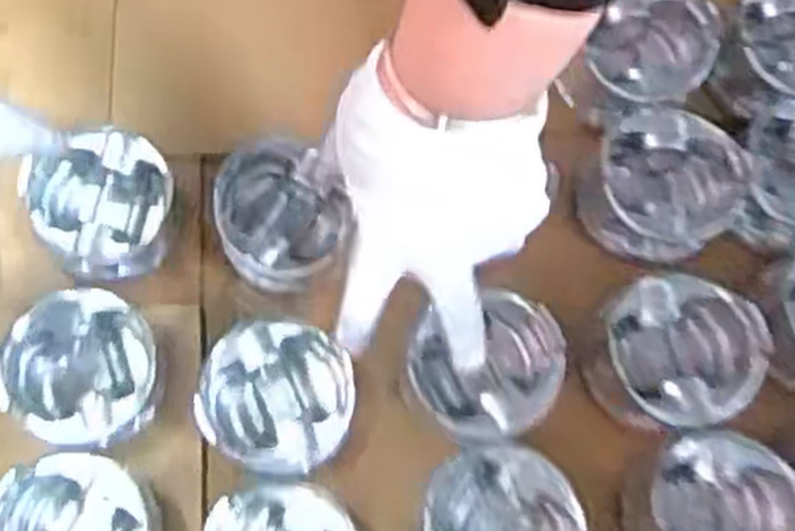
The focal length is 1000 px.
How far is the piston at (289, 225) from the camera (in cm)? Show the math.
Edges: (281, 138), (281, 294)
Real size: about 9.5 cm
Apparent size = 294 - 138 = 156 px
Distance from the camera = focal length * real size / apparent size = 1000 * 9.5 / 156 = 60.9 cm
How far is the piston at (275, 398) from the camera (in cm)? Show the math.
Edges: (194, 400), (357, 400)
Real size: about 9.3 cm
Apparent size = 357 - 194 = 163 px
Distance from the camera = focal length * real size / apparent size = 1000 * 9.3 / 163 = 57.1 cm
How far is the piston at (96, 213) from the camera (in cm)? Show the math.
Edges: (18, 194), (174, 194)
Real size: about 9.4 cm
Apparent size = 174 - 18 = 156 px
Distance from the camera = focal length * real size / apparent size = 1000 * 9.4 / 156 = 60.3 cm
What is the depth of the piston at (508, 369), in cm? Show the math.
Edges: (406, 365), (566, 365)
Real size: about 9.3 cm
Apparent size = 566 - 406 = 160 px
Distance from the camera = focal length * real size / apparent size = 1000 * 9.3 / 160 = 58.1 cm
